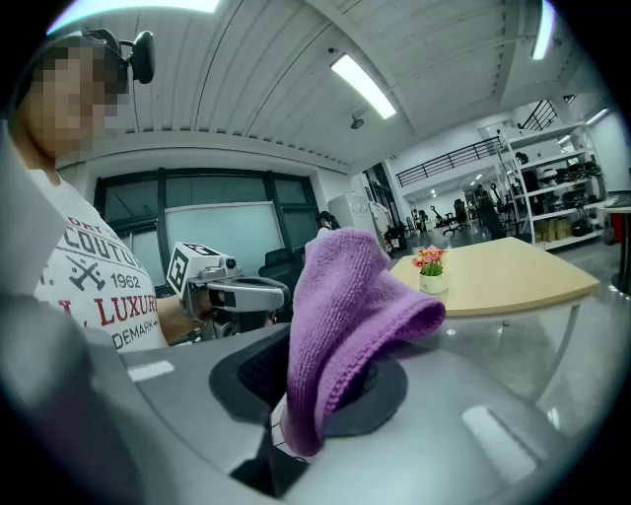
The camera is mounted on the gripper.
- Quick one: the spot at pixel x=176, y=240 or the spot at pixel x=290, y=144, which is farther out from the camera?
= spot at pixel x=290, y=144
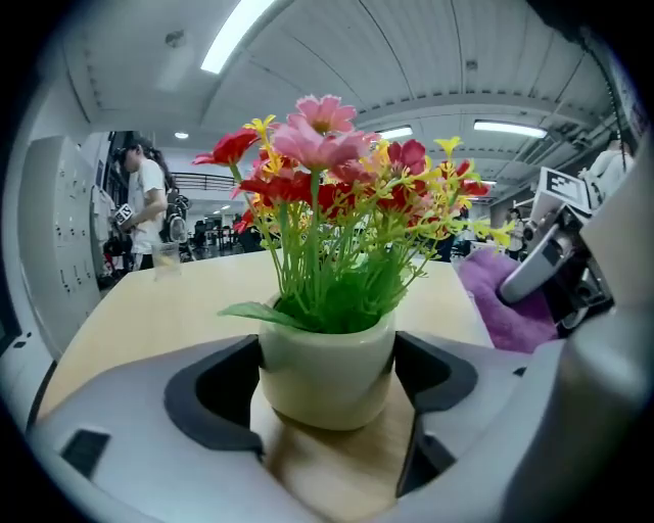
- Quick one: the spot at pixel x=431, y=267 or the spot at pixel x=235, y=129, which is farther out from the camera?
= spot at pixel x=235, y=129
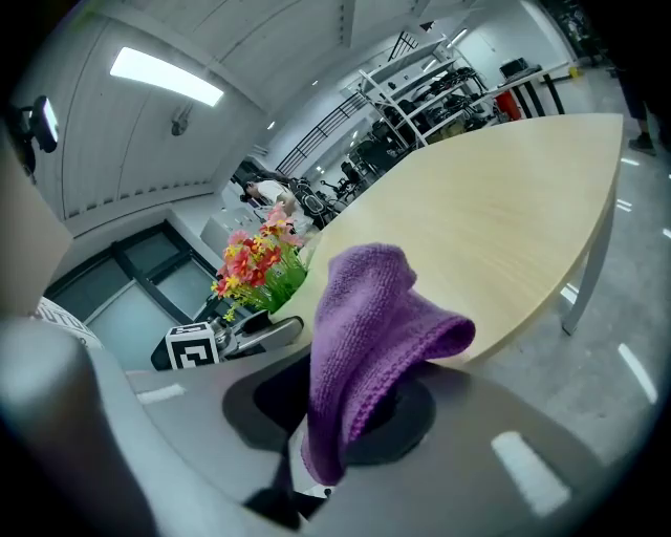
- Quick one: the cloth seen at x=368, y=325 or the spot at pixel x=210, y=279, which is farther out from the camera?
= spot at pixel x=210, y=279
